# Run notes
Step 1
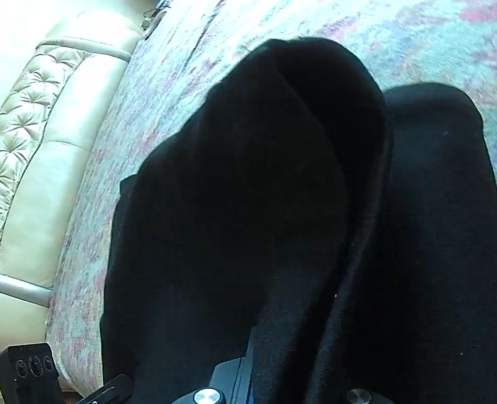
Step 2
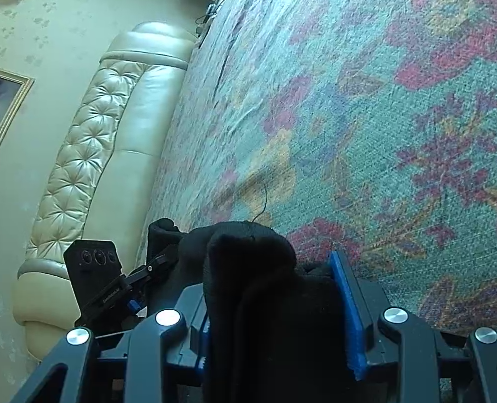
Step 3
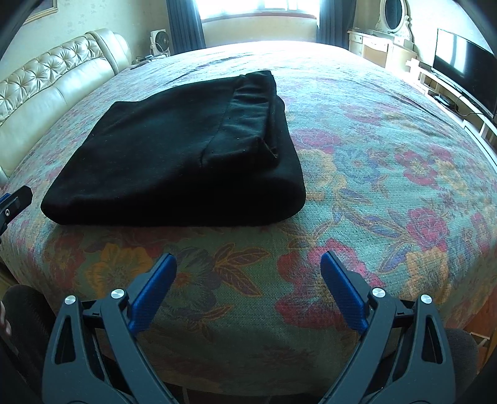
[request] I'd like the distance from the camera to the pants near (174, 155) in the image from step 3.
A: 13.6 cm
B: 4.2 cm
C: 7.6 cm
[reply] A: 13.6 cm
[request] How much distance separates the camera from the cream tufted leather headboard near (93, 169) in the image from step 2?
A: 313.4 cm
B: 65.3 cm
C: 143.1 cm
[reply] C: 143.1 cm
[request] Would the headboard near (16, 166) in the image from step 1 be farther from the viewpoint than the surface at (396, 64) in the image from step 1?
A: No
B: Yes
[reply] B: Yes
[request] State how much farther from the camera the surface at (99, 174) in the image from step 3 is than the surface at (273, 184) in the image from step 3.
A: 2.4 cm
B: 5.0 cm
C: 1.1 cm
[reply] A: 2.4 cm
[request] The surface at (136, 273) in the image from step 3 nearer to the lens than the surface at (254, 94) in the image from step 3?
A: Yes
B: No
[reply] A: Yes
